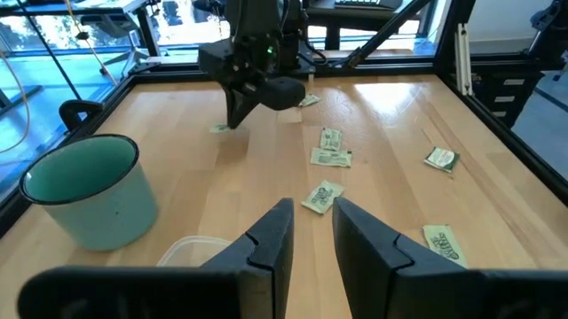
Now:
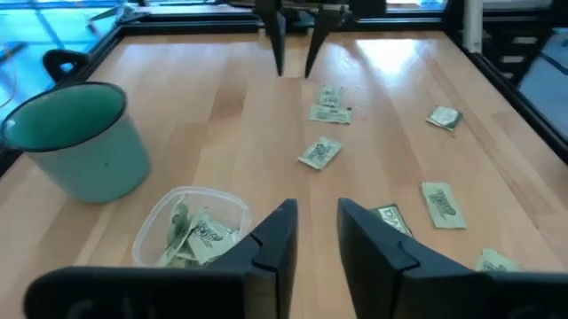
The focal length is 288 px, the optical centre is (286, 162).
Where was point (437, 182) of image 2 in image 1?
[439, 225]
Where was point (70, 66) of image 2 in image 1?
[85, 114]
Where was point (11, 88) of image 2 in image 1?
[23, 129]
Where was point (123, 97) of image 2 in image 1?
[135, 149]
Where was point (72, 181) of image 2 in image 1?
[83, 230]
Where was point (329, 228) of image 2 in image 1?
[333, 274]
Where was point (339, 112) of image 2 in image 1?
[340, 156]
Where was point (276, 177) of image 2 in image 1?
hidden
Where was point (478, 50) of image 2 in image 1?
[470, 93]
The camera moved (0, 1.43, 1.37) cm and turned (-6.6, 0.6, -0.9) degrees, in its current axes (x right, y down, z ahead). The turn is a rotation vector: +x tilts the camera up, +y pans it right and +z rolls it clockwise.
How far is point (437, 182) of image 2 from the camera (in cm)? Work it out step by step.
Same point in image 1: (439, 225)
Lens distortion: small
With the camera's turn undone = (439, 225) rotated by (6.6, -0.6, 0.9) degrees = (432, 193)
Shift in y = 193 - 182 = 11 px
Pixels from centre = 193 - 162 = 31 px
Depth = (focal length * move down - pixels from centre * move ahead) / shift = (288 * 1.43 - 31 * 1.37) / 11 = (411.84 - 42.47) / 11 = 369.37 / 11 = 33.6 cm
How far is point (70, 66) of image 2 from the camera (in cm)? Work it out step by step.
Same point in image 1: (85, 114)
Lens distortion: small
With the camera's turn undone = (85, 114) rotated by (6.6, -0.6, 0.9) degrees = (76, 75)
Shift in y = 75 - 66 = 9 px, too small to triangulate
Estimated depth ~ 51.7 cm
